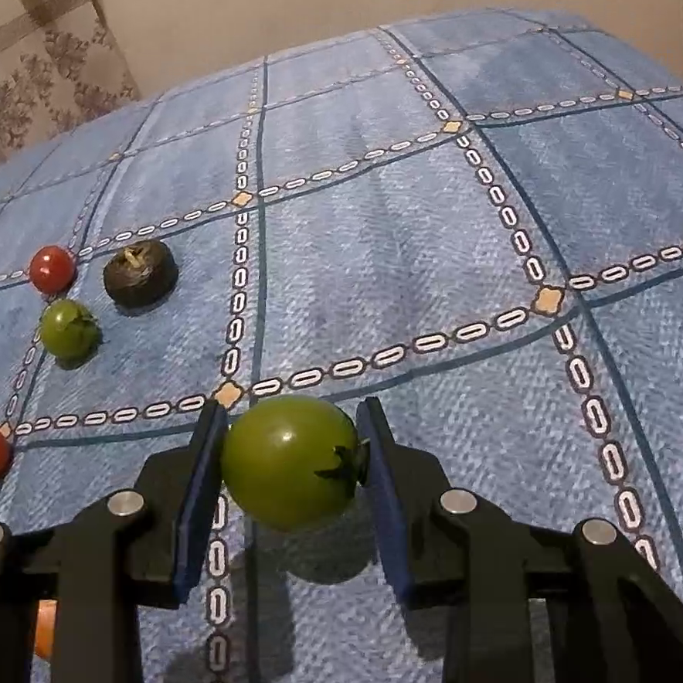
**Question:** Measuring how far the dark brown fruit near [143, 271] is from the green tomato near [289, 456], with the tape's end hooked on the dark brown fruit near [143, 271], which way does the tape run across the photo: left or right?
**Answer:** right

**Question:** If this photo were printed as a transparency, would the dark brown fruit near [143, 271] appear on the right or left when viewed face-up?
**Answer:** left

